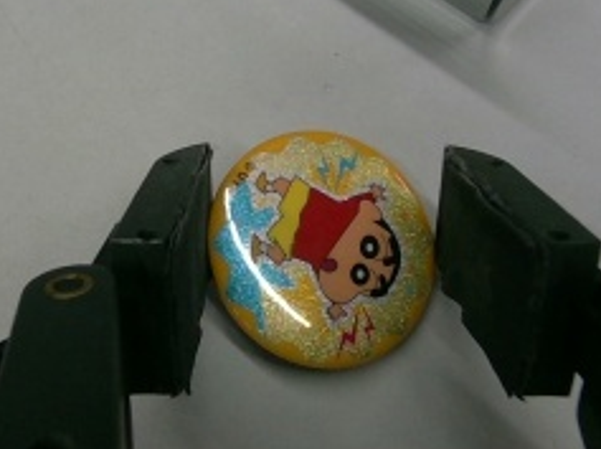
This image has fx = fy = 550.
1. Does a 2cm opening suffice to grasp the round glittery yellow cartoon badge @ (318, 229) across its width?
No
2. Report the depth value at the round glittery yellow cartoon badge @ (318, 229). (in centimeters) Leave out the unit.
8.7
